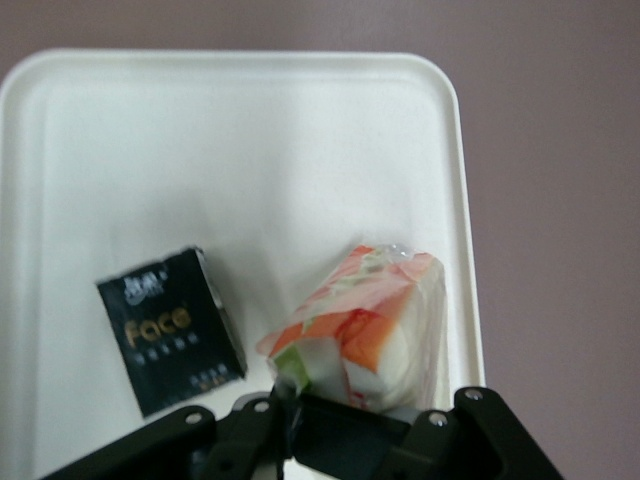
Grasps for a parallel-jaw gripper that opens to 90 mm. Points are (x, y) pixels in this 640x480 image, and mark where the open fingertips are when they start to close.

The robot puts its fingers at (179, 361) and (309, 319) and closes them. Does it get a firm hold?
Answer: No

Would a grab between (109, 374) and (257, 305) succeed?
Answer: Yes

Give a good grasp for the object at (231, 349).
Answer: [[114, 353], [244, 300]]

